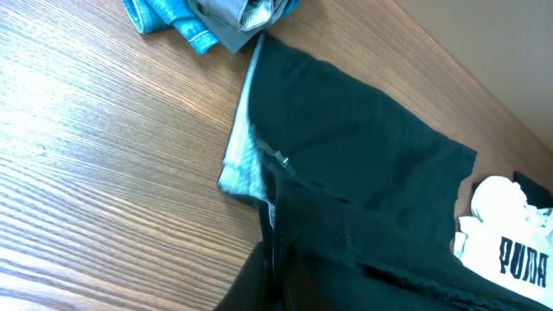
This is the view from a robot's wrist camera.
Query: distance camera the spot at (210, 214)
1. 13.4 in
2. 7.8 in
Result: 1
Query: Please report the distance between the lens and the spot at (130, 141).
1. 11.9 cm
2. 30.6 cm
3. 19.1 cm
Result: 2
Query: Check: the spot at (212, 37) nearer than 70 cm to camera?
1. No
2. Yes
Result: 2
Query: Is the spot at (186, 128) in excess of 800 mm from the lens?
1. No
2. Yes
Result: 1
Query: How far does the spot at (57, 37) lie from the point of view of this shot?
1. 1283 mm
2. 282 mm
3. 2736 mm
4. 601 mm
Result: 2
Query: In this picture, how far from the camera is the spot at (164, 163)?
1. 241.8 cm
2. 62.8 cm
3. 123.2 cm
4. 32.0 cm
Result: 4
